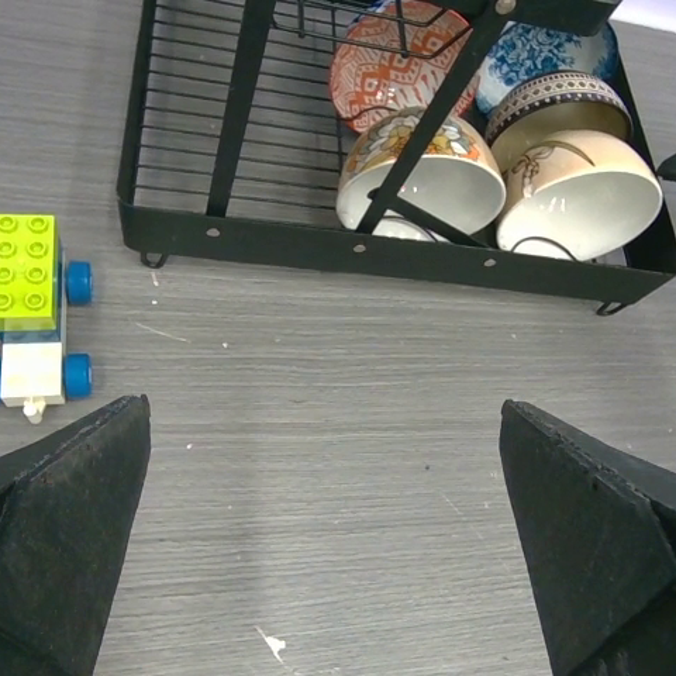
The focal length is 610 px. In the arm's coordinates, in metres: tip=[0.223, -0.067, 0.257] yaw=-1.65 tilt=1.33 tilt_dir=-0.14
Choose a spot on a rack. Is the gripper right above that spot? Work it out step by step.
Rack: pixel (235, 144)
Where the gripper would land: (220, 542)
Offset right in the image ≈ -0.021 m, ignoring height (the point only appears right of the landing spot because of the viewpoint)
Offset up in the image ≈ 0.176 m
Image right, in the arm's axes = (cos(yaw), sin(yaw)) = (cos(-1.65), sin(-1.65)) = (-0.079, -0.997)
Image up, in the arm's axes = (-sin(yaw), cos(yaw)) = (0.997, -0.079)
Move = offset right × image right + offset up × image up = -0.021 × (-0.079, -0.997) + 0.176 × (0.997, -0.079) = (0.177, 0.007) m
Target = tip + move = (0.223, -0.067) + (0.177, 0.007) = (0.400, -0.060) m
Length of the move = √(0.177² + 0.007²) = 0.177 m
Lined up (within 0.02 m)? 0.177 ≥ 0.02, so no
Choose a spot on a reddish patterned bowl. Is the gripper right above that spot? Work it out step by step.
Reddish patterned bowl: pixel (380, 83)
Where the gripper would land: (220, 542)
Offset right in the image ≈ 0.086 m
Offset up in the image ≈ 0.325 m
Image right, in the arm's axes = (cos(yaw), sin(yaw)) = (cos(-1.65), sin(-1.65)) = (-0.079, -0.997)
Image up, in the arm's axes = (-sin(yaw), cos(yaw)) = (0.997, -0.079)
Move = offset right × image right + offset up × image up = 0.086 × (-0.079, -0.997) + 0.325 × (0.997, -0.079) = (0.317, -0.111) m
Target = tip + move = (0.223, -0.067) + (0.317, -0.111) = (0.540, -0.178) m
Length of the move = √(0.317² + (-0.111)²) = 0.336 m
Lined up (within 0.02 m)? 0.336 ≥ 0.02, so no
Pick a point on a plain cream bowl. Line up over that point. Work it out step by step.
Plain cream bowl: pixel (564, 214)
Where the gripper would land: (220, 542)
Offset right in the image ≈ 0.239 m
Offset up in the image ≈ 0.246 m
Image right, in the arm's axes = (cos(yaw), sin(yaw)) = (cos(-1.65), sin(-1.65)) = (-0.079, -0.997)
Image up, in the arm's axes = (-sin(yaw), cos(yaw)) = (0.997, -0.079)
Move = offset right × image right + offset up × image up = 0.239 × (-0.079, -0.997) + 0.246 × (0.997, -0.079) = (0.226, -0.258) m
Target = tip + move = (0.223, -0.067) + (0.226, -0.258) = (0.449, -0.325) m
Length of the move = √(0.226² + (-0.258)²) = 0.343 m
Lined up already (within 0.02 m)? 0.343 ≥ 0.02, so no
